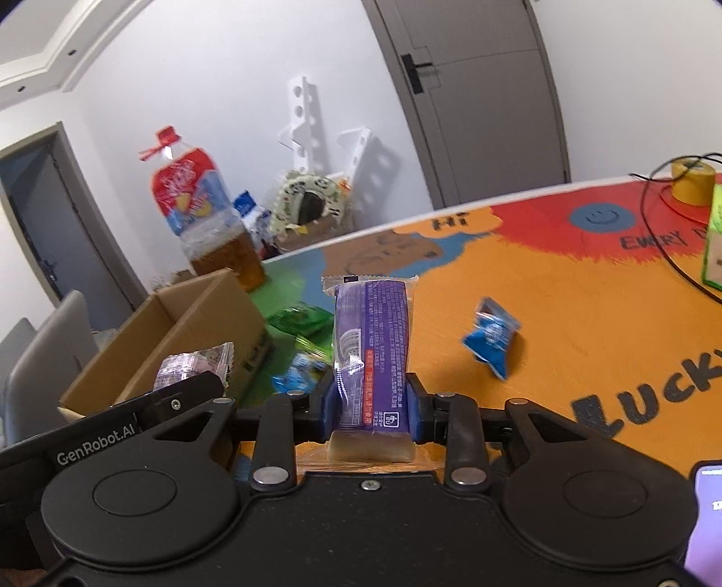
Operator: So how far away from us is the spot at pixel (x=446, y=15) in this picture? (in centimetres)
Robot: 123
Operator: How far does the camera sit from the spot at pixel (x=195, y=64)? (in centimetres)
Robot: 147
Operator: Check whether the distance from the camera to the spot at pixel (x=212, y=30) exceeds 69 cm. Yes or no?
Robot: yes
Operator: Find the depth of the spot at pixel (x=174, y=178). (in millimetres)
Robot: 399
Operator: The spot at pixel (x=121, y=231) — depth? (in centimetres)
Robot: 217
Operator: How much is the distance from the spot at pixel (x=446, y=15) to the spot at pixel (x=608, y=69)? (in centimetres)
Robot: 89
